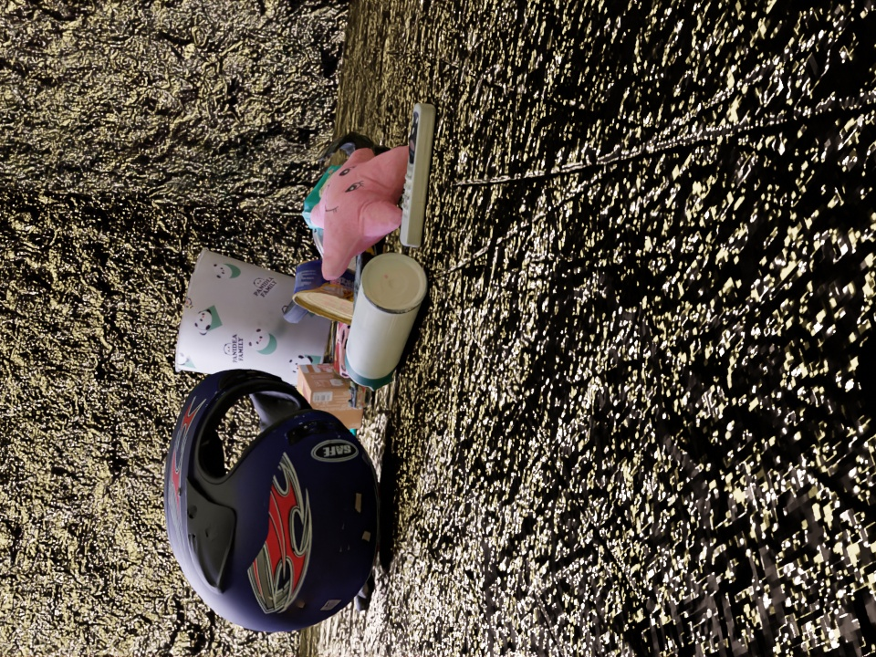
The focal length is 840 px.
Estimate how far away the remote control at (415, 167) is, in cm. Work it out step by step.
Edges: (424, 103), (409, 248)
Physical size across the view ≈ 15.6 cm
Size in the image = √((424 − 409)² + (248 − 103)²) = 146 px
Depth = focal length × physical size ÷ size in the image = 840 × 15.6 ÷ 146 = 89.8 cm
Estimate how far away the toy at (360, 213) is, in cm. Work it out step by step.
Edges: (405, 146), (326, 279)
Physical size across the view ≈ 18.9 cm
Size in the image = √((405 − 326)² + (279 − 146)²) = 155 px
Depth = focal length × physical size ÷ size in the image = 840 × 18.9 ÷ 155 = 102.4 cm
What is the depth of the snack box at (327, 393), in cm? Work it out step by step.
Edges: (297, 371), (363, 410)
Physical size across the view ≈ 12.7 cm
Size in the image = √((363 − 297)² + (410 − 371)²) = 77 px
Depth = focal length × physical size ÷ size in the image = 840 × 12.7 ÷ 77 = 138.5 cm
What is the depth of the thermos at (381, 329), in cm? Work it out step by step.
Edges: (403, 254), (353, 381)
Physical size across the view ≈ 15.1 cm
Size in the image = √((403 − 353)² + (381 − 254)²) = 136 px
Depth = focal length × physical size ÷ size in the image = 840 × 15.1 ÷ 136 = 93.3 cm
